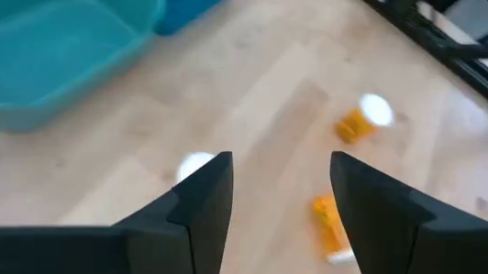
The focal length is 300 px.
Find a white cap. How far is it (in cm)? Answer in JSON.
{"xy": [375, 107], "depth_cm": 37.2}
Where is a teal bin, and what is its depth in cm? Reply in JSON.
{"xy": [63, 7], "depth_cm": 34.9}
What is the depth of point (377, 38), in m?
0.56
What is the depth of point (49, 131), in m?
0.29
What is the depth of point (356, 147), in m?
0.42
